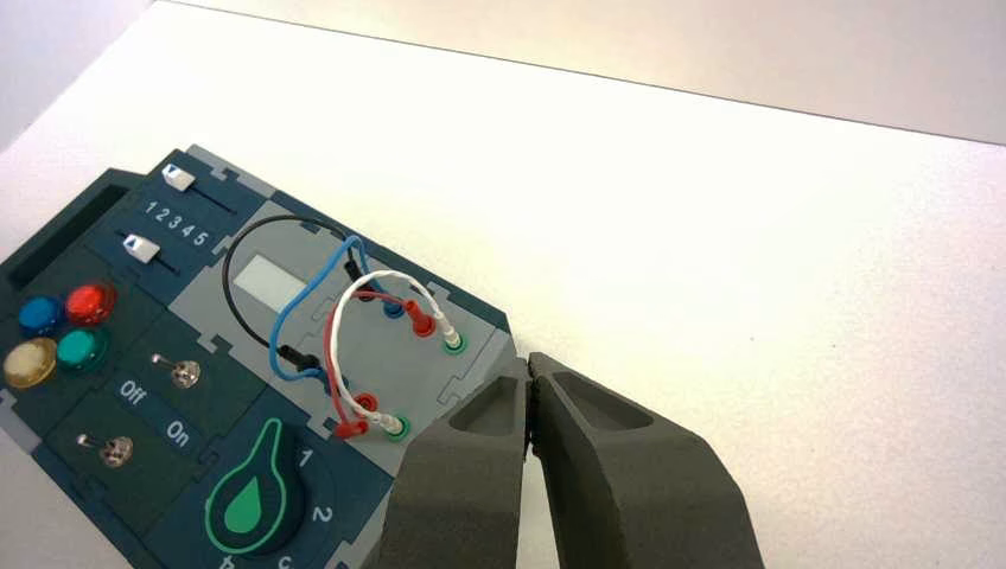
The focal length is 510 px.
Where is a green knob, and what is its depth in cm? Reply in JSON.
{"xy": [256, 497], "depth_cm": 25.4}
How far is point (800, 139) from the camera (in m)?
0.391
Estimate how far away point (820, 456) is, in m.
0.290
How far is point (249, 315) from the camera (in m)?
0.322
